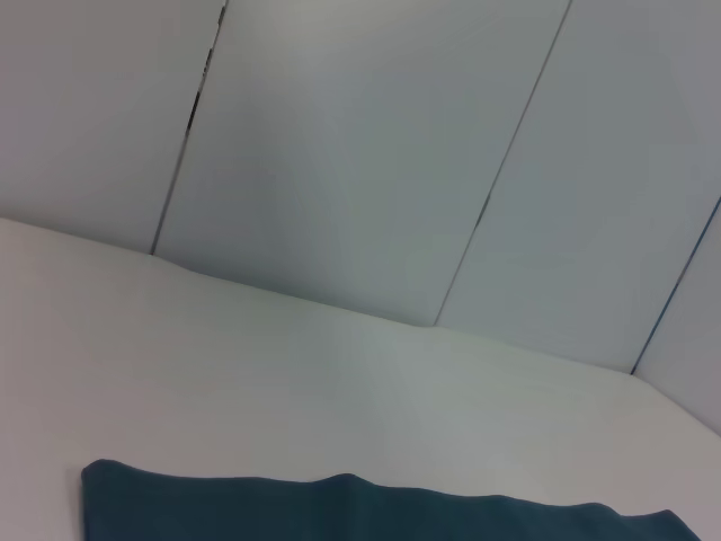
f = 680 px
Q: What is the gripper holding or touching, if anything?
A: can't tell, gripper not in view
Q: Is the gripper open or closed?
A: The gripper can't be seen in this photo, so there's no telling whether it is open or closed.
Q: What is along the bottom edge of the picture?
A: It looks like a piece of dark teal fabric with a wavy top edge.
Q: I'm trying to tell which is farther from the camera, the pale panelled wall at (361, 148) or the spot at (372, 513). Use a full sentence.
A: Comparing the spot at (372, 513) and the pale panelled wall at (361, 148), the more distant object is the pale panelled wall.
